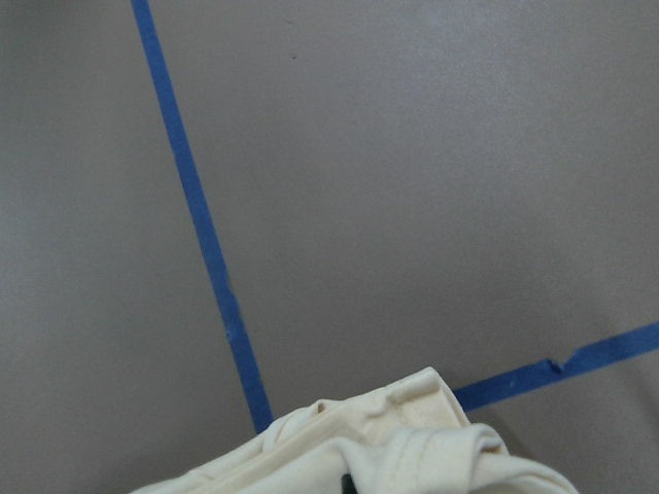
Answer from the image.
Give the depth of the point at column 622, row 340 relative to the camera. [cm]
Close to 19.2 cm.

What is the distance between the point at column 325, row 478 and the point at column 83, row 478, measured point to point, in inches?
Estimated: 5.2 in.

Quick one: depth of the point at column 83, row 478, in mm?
Roughly 232 mm.

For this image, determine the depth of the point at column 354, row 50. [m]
Close to 0.244 m.

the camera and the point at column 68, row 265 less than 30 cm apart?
yes

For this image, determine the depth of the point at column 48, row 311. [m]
About 0.254 m from the camera.

